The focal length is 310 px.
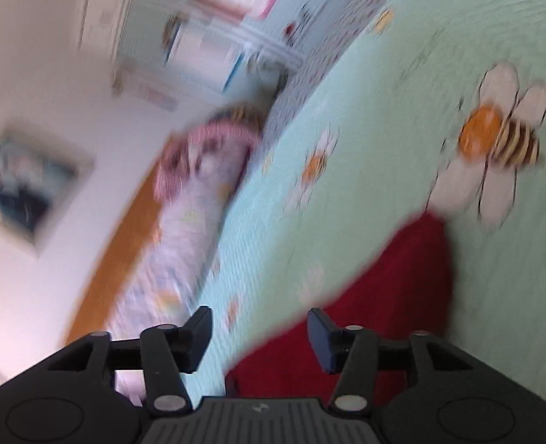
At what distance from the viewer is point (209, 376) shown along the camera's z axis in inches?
15.39

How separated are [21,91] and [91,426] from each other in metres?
2.45

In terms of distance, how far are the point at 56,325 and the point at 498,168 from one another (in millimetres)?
1558

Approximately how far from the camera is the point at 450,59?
206 mm

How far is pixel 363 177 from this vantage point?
0.27 metres

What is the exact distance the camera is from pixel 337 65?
1.644 ft

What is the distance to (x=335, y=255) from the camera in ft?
0.81

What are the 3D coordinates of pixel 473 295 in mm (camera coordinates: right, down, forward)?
(97, 33, 122)

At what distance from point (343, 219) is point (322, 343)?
0.17 meters

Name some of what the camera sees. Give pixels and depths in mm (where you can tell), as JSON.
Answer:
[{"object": "bedspread", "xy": [385, 136], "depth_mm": 260}, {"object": "floral pillow", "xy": [186, 219]}, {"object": "orange headboard", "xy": [124, 244]}]

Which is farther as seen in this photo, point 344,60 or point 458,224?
point 344,60

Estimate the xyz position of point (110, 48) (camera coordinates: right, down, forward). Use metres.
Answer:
(-1.305, -1.445, 1.977)

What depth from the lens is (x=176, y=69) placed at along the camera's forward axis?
6.958 feet

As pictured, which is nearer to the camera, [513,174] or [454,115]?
[513,174]

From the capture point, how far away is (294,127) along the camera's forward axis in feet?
1.89

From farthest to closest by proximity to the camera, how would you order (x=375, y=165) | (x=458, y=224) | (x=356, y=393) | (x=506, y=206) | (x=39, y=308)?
(x=39, y=308) > (x=375, y=165) > (x=458, y=224) > (x=506, y=206) > (x=356, y=393)

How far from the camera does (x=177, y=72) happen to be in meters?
2.14

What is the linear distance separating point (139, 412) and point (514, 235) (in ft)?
0.52
